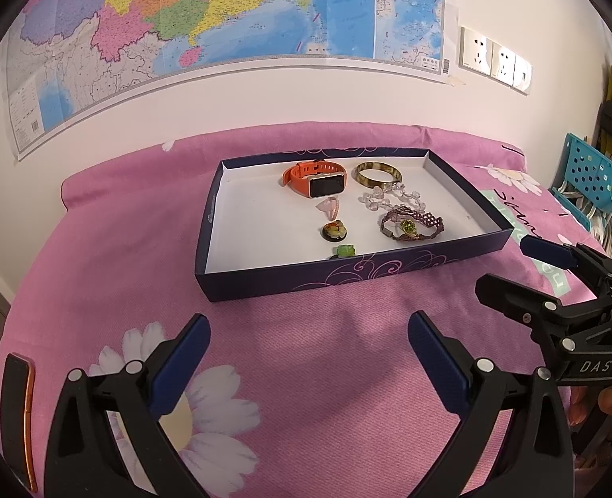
Does the camera see point 324,327 at a greater distance than the orange smartwatch?
nope

Say how much deeper point 385,94 sits than point 353,57. Answer in inches. Digits only.
1.9

Less than 4.6 inches between the lens and the shallow dark-blue box at 386,269?
nope

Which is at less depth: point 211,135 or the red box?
not in view

At which pixel can you see a pink charm, and how far away, in inches?
329,207, 9.6 inches

